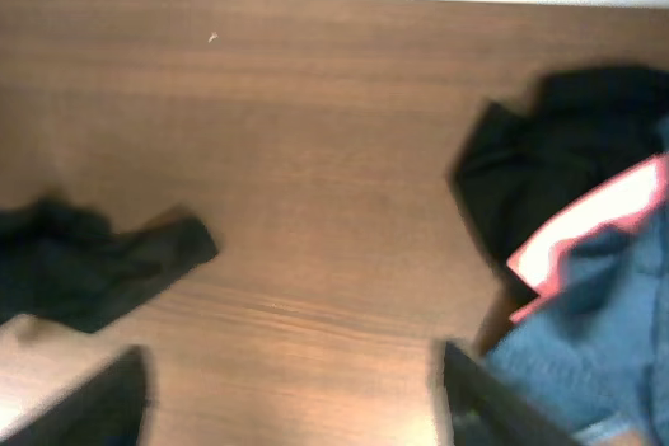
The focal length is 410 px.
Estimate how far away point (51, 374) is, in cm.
48.9
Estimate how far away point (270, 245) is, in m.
0.484
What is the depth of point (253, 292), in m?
0.477
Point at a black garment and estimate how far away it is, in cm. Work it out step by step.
Pixel: (541, 155)
Edges: (479, 238), (629, 66)
Span in the image = sqrt((629 - 479)**2 + (238 - 66)**2) = 228 px
Actual span ~ 24.6 cm
Depth = focal length * actual span / span in the image = 410 * 24.6 / 228 = 44.2 cm
